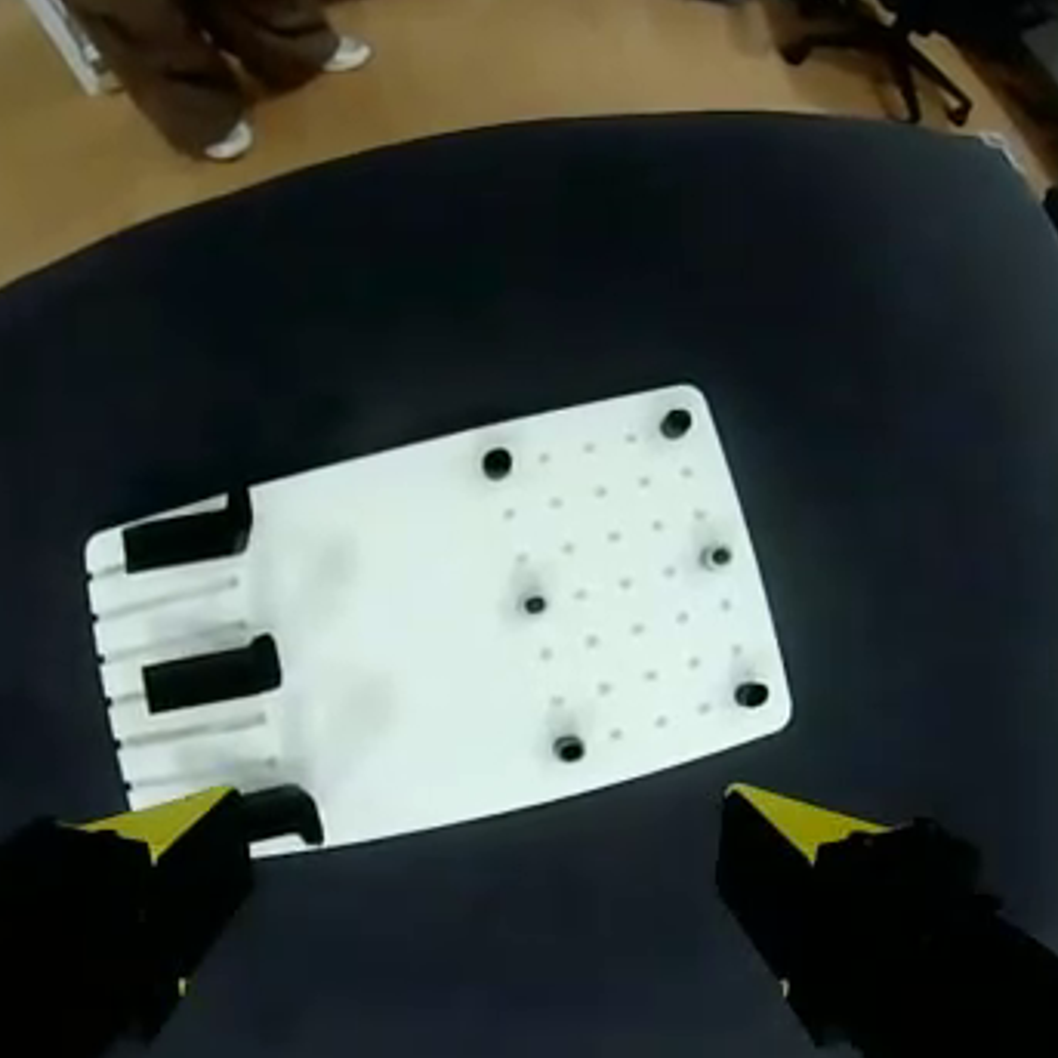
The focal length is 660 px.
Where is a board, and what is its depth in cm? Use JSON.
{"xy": [433, 624], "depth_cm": 26.5}
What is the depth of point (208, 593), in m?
0.264
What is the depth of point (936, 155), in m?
0.326
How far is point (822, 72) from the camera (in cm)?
123.5
